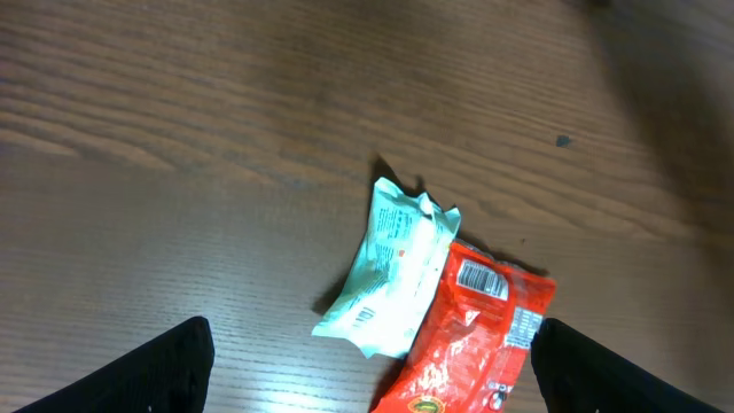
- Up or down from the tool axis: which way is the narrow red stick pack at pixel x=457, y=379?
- down
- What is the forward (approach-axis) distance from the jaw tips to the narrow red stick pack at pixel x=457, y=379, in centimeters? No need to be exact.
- approximately 13 centimeters
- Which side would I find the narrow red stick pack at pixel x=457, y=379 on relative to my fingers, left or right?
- right
